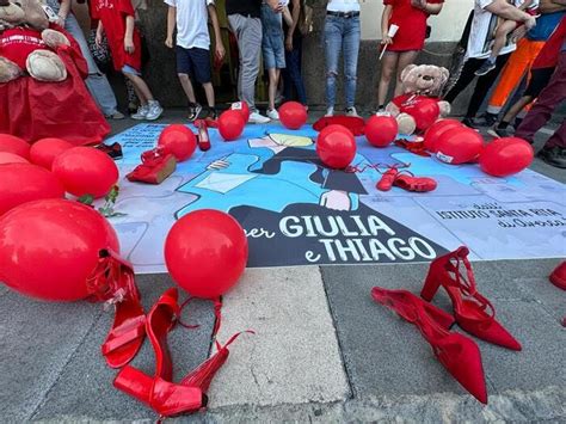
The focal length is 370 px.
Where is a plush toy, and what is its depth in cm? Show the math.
Location: (419, 98)
Opposite edges: (405, 133), (434, 66)
Span in pixels = √((434 - 405)² + (133 - 66)²) = 73 px
Real span ≈ 46.6 cm
Depth = focal length × real span / span in pixels = 370 × 46.6 / 73 = 236.2 cm
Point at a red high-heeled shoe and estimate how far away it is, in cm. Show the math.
Location: (164, 368)
Opposite edges: (161, 295), (162, 416)
Span in pixels = √((162 - 161)² + (416 - 295)²) = 121 px
Real span ≈ 22.6 cm
Depth = focal length × real span / span in pixels = 370 × 22.6 / 121 = 69.1 cm
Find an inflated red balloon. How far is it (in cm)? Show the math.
Location: (205, 252)
Opposite edges: (203, 297), (209, 209)
Span in pixels = √((209 - 203)² + (297 - 209)²) = 88 px
Real span ≈ 20.5 cm
Depth = focal length × real span / span in pixels = 370 × 20.5 / 88 = 86.2 cm
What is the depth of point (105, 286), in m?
0.804
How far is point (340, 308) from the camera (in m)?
0.909
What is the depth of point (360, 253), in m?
1.108
